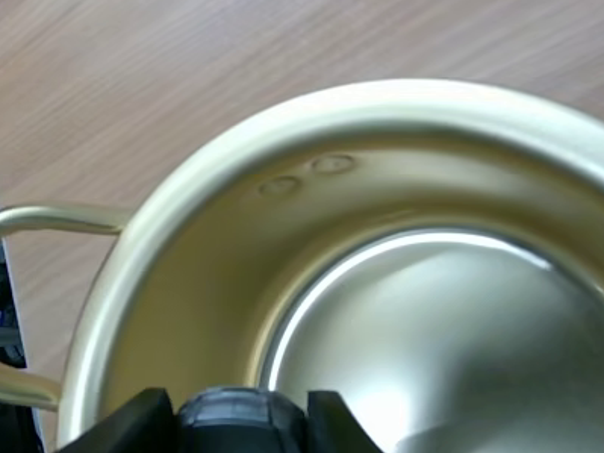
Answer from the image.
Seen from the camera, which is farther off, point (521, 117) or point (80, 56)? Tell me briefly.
My answer is point (80, 56).
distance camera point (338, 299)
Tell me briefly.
About 18.9cm.
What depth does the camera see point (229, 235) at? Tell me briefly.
Roughly 15.6cm from the viewpoint.
